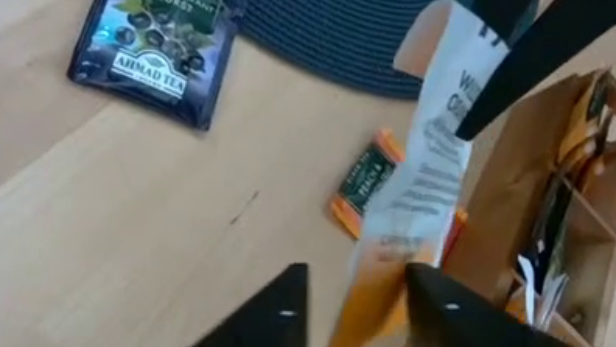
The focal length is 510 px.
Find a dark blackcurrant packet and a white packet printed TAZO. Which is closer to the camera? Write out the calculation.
Dark blackcurrant packet: pixel (157, 36), depth ≈ 23.2 cm
White packet printed TAZO: pixel (451, 52), depth ≈ 9.6 cm
Depths: 9.6 < 23.2
Closer to the camera: white packet printed TAZO
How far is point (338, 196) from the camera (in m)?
0.26
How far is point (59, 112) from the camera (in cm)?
20.6
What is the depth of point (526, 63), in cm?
9.6
